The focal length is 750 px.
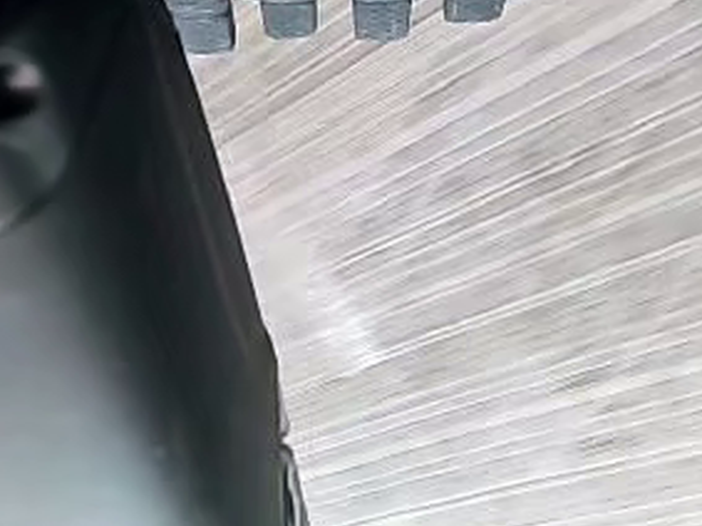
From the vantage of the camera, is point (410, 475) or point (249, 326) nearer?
point (249, 326)

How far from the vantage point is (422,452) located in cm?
89.8

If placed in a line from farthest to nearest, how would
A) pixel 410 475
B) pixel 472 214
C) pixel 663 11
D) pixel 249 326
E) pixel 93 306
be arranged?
pixel 410 475 > pixel 472 214 > pixel 663 11 > pixel 249 326 > pixel 93 306

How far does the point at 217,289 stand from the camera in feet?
0.235

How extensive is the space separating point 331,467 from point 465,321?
0.291m

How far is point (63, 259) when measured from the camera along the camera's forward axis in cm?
5.2

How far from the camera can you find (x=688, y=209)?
2.148ft

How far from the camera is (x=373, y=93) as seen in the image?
693 mm

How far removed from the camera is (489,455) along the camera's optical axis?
2.848 feet

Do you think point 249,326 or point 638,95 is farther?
point 638,95

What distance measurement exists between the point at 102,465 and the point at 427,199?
0.682m

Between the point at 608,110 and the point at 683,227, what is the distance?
0.123 m

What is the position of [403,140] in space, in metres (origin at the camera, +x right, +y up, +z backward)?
(0.049, 0.117, -0.709)

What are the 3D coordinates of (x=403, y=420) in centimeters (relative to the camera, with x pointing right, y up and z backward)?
(5.8, -17.5, -88.4)

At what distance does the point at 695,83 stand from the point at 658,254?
16.0 cm

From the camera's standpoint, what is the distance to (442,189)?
722 mm

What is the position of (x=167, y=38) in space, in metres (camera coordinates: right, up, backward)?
(-0.017, 0.021, -0.068)

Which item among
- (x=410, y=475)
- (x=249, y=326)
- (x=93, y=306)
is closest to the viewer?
(x=93, y=306)

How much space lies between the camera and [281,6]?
0.410 feet

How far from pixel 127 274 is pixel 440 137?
2.156ft

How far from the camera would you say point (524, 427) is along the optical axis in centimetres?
83.4

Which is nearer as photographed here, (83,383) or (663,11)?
(83,383)

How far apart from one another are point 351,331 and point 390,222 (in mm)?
151
